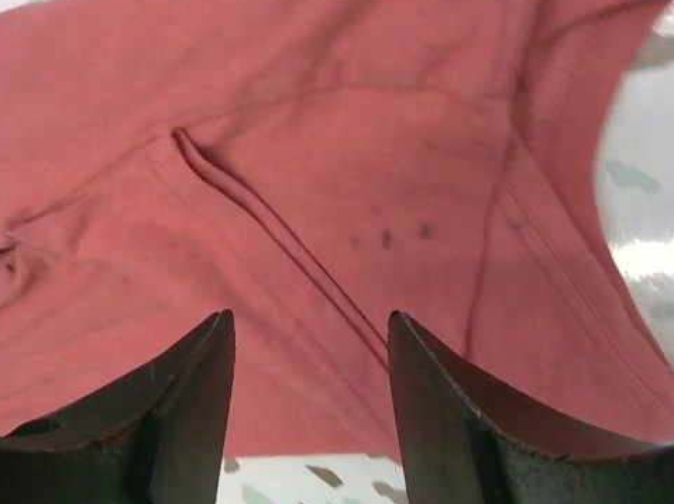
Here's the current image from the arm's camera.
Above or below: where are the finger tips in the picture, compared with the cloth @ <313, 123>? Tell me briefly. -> In the picture, the finger tips are below the cloth @ <313, 123>.
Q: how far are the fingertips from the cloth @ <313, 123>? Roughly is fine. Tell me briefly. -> About 9 centimeters straight-line.
